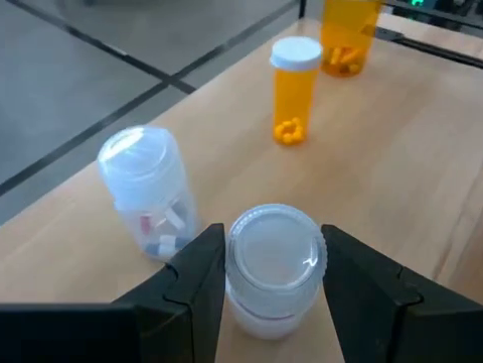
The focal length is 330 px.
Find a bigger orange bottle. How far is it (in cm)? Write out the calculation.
Position in the image: (347, 36)
Edges: (320, 34), (372, 40)
Apparent size = √((372 - 320)² + (40 - 34)²) = 52 px
Physical size ≈ 3.9 cm
Distance from the camera = focal length × physical size / apparent size = 330 × 3.9 / 52 = 24.8 cm
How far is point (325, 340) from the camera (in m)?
0.138
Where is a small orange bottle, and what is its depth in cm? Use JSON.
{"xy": [294, 90], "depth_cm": 18.3}
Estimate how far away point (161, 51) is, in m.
2.032
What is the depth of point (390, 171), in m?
0.196
